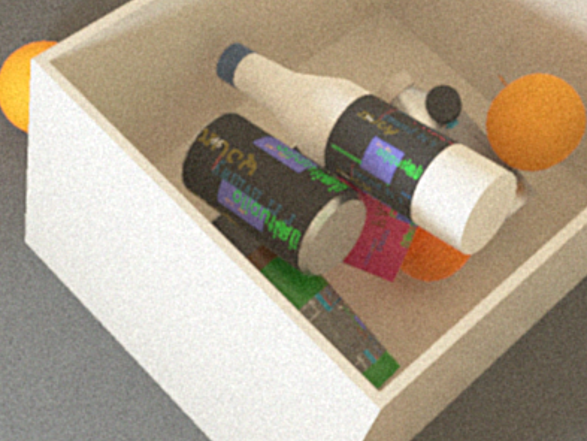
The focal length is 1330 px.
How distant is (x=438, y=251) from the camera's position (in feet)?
3.23

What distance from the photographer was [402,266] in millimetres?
1006

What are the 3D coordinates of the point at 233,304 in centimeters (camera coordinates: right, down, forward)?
(-3.5, 5.0, 79.2)

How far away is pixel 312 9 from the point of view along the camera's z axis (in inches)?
41.66

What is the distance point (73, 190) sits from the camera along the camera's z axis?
0.87 meters

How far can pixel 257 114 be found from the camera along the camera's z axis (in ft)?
3.58

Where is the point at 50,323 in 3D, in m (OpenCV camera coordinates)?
(-0.175, 0.074, 0.963)

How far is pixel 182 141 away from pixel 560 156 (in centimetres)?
29.7

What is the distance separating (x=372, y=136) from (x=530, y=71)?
0.887 feet

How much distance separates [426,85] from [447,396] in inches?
12.24

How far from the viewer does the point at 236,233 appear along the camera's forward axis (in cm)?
101.8

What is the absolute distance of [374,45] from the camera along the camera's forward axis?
3.782 ft

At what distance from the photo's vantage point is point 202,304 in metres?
0.82

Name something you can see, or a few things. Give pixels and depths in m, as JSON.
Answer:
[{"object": "can", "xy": [274, 193], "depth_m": 0.883}, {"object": "cap", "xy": [442, 103], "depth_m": 1.006}, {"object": "bottle", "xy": [380, 150], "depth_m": 0.861}]
